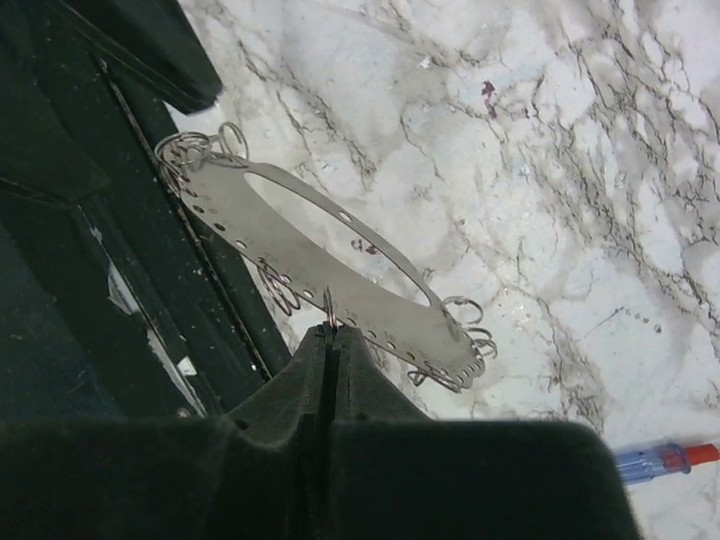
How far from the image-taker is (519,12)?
0.299 m

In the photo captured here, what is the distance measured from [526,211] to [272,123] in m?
0.192

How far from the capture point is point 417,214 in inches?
13.19

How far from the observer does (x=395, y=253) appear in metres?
0.343

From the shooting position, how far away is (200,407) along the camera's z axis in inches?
14.96

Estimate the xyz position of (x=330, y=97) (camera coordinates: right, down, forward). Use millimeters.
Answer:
(-20, -118, 316)

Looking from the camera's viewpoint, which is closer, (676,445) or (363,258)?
(363,258)

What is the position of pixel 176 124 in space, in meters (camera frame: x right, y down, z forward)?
(-0.130, -0.103, 0.323)

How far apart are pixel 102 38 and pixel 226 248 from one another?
270mm

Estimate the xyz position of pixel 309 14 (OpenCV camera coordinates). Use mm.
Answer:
(-33, -168, 302)

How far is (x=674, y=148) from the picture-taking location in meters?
0.319

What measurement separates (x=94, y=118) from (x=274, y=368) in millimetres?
228

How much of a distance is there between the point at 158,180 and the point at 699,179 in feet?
1.277

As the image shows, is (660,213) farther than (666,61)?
Yes

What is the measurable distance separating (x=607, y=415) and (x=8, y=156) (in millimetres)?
418

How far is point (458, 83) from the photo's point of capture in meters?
0.311

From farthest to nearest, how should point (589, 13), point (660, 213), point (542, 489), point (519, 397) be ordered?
point (519, 397) > point (660, 213) > point (589, 13) > point (542, 489)

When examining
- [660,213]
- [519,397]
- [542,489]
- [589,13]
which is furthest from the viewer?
[519,397]

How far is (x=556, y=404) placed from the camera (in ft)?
1.223

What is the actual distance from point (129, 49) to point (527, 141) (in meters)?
0.286

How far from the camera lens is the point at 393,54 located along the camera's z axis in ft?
1.008

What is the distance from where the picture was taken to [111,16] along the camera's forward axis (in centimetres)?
8.3

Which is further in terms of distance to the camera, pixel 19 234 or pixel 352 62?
pixel 19 234
